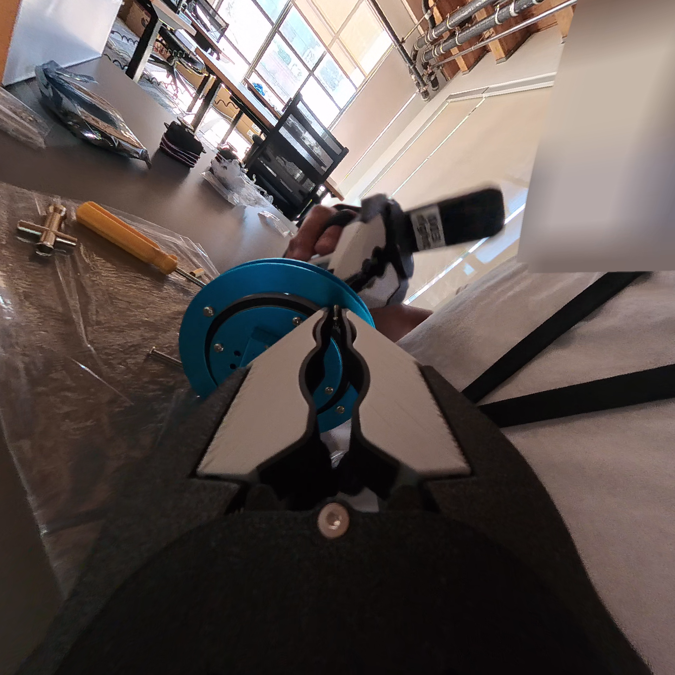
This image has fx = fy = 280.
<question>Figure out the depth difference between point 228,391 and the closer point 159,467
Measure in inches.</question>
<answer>0.8</answer>
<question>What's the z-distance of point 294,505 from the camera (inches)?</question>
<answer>7.3</answer>
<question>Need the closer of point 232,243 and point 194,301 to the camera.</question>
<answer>point 194,301</answer>
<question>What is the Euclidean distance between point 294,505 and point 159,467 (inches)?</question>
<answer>5.8</answer>
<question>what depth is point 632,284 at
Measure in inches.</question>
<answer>7.6</answer>
